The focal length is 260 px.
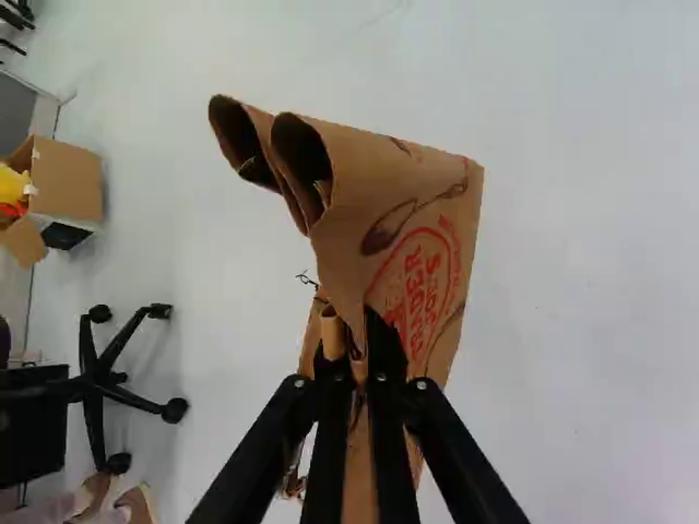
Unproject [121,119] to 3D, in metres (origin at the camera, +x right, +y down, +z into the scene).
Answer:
(-1.355, -0.878, 1.455)

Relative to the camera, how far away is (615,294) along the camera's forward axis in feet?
2.035

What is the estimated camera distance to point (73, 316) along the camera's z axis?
1.286 metres

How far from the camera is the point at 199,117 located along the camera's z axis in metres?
1.228

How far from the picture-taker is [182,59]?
136.8 centimetres

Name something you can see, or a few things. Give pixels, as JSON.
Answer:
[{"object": "grocery bag", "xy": [419, 235]}]

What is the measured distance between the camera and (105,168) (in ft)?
4.641

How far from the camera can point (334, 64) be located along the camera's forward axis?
1025 mm

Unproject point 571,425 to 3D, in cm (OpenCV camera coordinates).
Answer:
(50.0, 35.8, 60.1)

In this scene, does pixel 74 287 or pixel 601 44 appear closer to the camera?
pixel 601 44

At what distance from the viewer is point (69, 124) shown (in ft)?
5.518

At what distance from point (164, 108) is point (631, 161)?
193.7 cm

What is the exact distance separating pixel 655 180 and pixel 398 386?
3.069ft

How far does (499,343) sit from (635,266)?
0.368 m

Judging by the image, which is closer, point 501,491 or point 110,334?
point 501,491

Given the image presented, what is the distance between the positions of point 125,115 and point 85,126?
1.395ft

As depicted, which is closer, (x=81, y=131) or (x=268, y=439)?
(x=268, y=439)

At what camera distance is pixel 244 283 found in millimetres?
973
